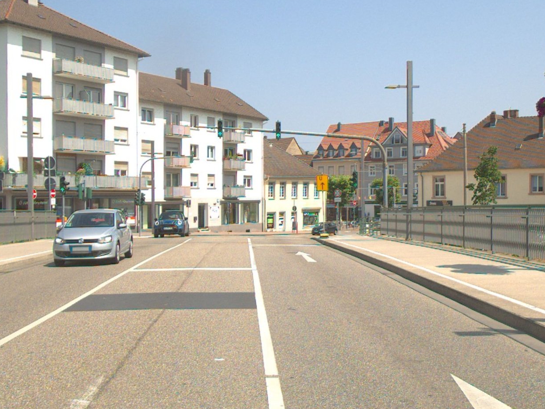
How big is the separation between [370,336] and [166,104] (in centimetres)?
6211

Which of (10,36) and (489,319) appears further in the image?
(10,36)

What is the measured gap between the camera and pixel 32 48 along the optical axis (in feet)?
179

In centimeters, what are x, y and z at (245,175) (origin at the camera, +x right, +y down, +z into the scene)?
(-297, -305, 8013)

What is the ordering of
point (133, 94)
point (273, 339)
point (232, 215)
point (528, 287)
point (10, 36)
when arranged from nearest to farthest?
point (273, 339) < point (528, 287) < point (10, 36) < point (133, 94) < point (232, 215)

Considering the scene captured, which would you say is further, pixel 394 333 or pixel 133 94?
pixel 133 94

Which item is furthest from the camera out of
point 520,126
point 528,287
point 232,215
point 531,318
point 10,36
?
point 232,215

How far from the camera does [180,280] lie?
47.2 feet

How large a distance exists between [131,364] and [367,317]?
152 inches

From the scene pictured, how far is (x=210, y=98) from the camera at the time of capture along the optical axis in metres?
78.6

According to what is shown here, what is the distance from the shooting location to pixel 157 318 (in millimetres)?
9614

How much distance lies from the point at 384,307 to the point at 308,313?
1378 mm

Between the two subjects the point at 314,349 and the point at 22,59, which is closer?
the point at 314,349

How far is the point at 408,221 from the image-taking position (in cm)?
2934

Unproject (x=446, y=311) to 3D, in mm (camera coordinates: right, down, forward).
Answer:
(2519, 1483, 10268)

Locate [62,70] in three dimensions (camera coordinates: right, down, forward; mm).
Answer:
(-16061, -9789, 55246)

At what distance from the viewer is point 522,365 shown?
691 cm

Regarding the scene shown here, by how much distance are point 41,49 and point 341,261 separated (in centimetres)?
4204

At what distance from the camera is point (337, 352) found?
737 cm

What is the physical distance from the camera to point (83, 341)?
26.7 feet

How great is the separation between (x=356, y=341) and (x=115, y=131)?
5583cm

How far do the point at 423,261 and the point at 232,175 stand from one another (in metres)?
61.3

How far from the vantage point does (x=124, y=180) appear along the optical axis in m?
60.6
